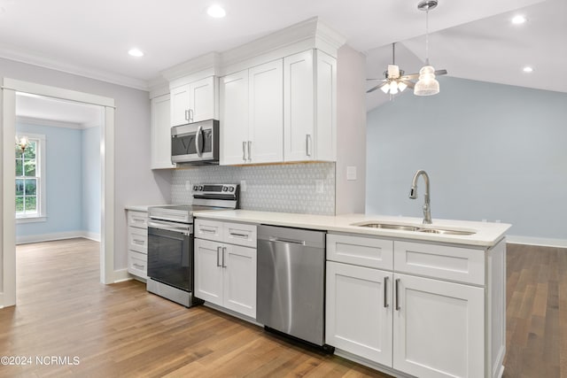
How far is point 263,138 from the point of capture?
309 cm

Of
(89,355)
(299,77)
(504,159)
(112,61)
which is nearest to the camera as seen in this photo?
(89,355)

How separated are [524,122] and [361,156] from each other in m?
5.33

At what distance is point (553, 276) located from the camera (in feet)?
14.3

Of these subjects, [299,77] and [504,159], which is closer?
[299,77]

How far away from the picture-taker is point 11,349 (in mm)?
2369

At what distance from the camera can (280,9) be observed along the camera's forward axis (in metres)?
2.48

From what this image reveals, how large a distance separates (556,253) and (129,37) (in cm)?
714

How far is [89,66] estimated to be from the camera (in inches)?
146

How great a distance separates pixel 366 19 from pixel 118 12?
1892 mm

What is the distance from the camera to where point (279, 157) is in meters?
2.97

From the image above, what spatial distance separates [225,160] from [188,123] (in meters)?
0.71

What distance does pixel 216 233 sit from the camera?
298 cm

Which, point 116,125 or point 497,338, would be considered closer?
point 497,338

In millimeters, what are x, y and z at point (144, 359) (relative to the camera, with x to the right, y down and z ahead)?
(-919, 1133, 2238)

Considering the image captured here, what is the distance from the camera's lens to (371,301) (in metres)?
2.06

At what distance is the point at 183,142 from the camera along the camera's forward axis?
378 cm

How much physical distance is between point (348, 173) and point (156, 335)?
2100 millimetres

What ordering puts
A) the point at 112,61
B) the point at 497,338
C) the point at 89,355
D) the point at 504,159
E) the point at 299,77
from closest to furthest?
1. the point at 497,338
2. the point at 89,355
3. the point at 299,77
4. the point at 112,61
5. the point at 504,159

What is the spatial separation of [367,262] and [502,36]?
3.41 metres

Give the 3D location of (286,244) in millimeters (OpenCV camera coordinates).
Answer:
(22, 404, 2445)

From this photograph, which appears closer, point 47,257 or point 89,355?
point 89,355

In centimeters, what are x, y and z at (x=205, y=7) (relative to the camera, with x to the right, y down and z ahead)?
(-57, -133, 247)
